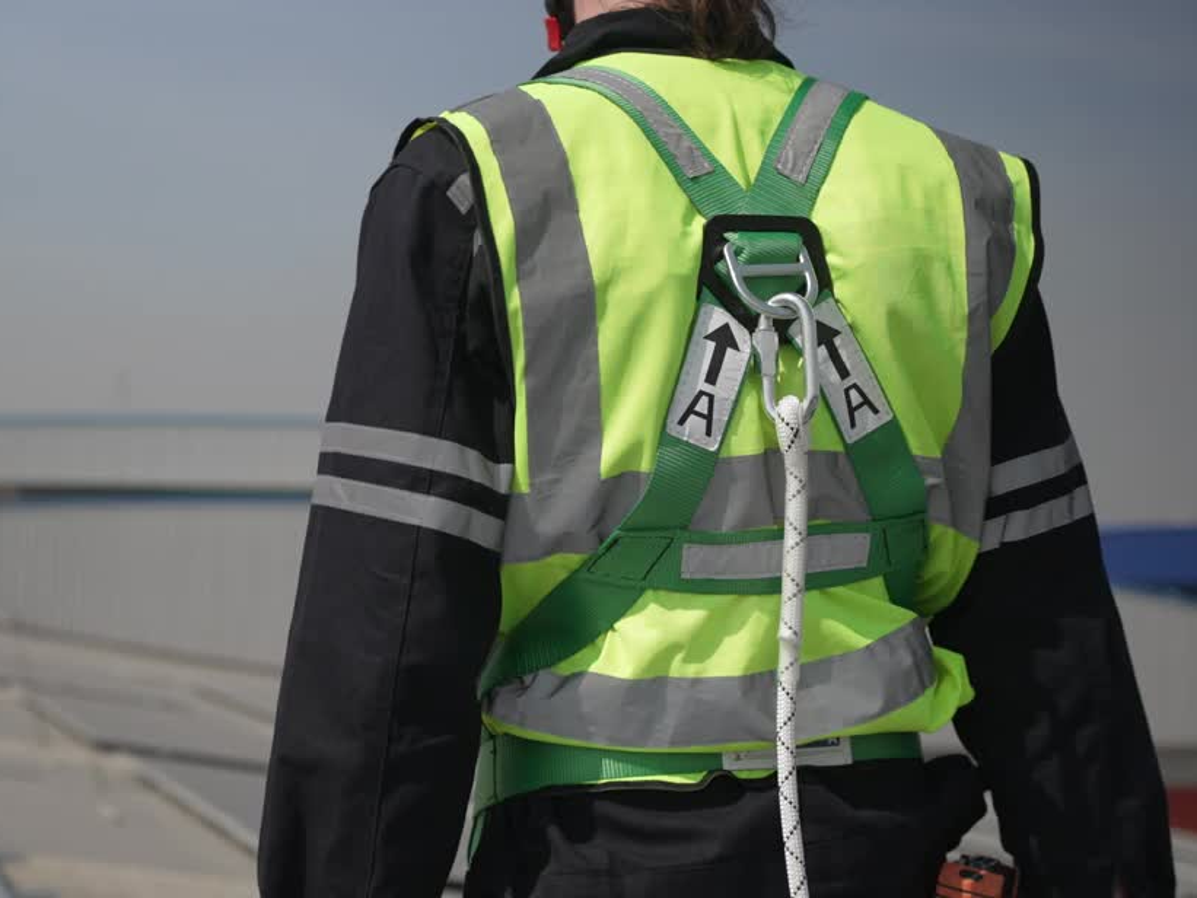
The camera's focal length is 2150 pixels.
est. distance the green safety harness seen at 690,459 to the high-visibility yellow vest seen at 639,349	0.10 m
